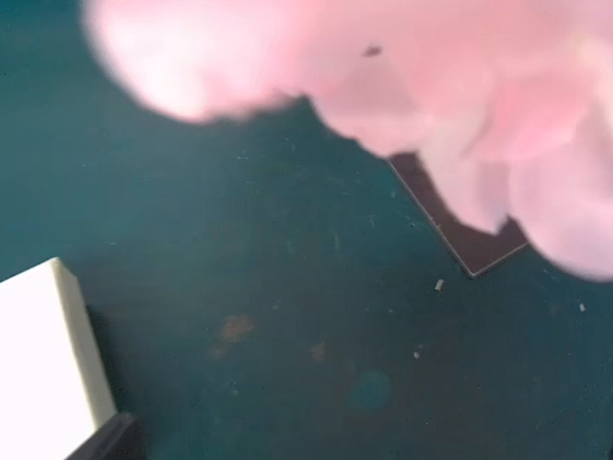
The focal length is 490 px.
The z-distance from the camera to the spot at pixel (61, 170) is 31.1 cm.
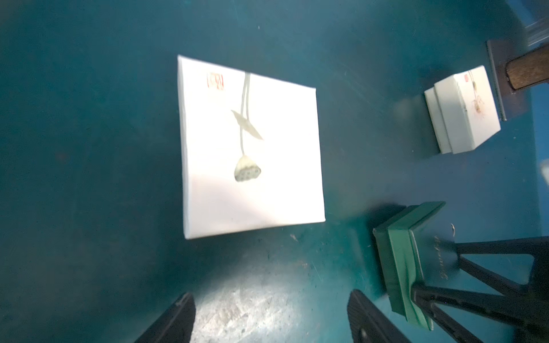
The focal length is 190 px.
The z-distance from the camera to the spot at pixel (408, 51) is 24.4 cm.
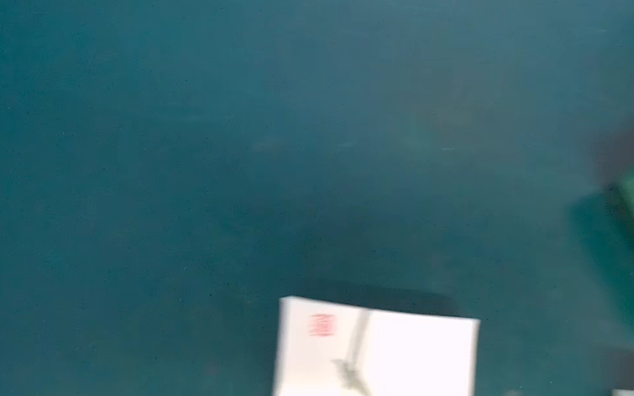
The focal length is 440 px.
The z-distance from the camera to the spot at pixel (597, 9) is 26.1 cm.
